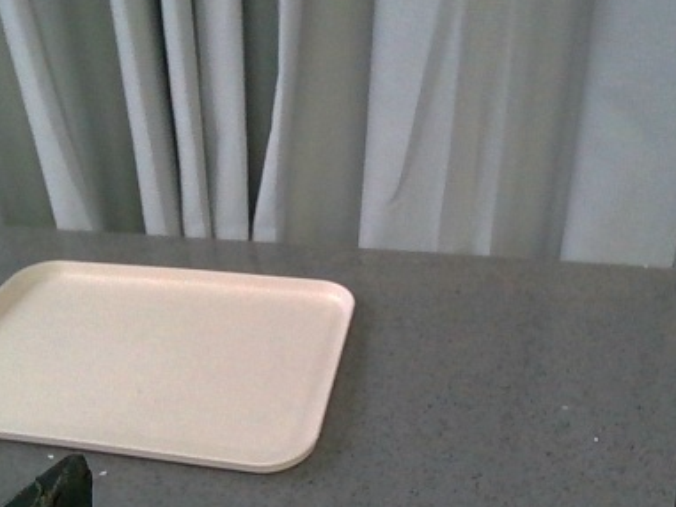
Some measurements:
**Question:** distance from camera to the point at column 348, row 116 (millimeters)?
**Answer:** Somewhere near 650 mm.

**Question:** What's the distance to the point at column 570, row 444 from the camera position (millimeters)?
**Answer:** Depth: 445 mm.

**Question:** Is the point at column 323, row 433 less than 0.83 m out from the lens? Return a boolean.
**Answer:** true

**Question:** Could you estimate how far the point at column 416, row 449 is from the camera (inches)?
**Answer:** I'd estimate 17.3 in.

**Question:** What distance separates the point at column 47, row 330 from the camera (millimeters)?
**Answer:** Its depth is about 563 mm.

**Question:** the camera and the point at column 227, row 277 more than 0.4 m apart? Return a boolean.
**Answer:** true

